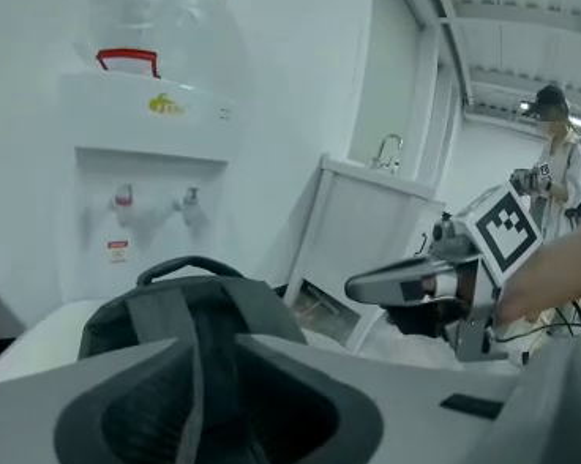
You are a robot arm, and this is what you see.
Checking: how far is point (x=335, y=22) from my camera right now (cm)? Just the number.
90.2
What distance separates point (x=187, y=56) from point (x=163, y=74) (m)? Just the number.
0.057
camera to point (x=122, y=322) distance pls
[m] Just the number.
0.201
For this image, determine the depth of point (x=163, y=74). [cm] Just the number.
30.4
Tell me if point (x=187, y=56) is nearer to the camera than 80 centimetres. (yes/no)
Yes
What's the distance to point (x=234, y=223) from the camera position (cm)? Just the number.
87.6
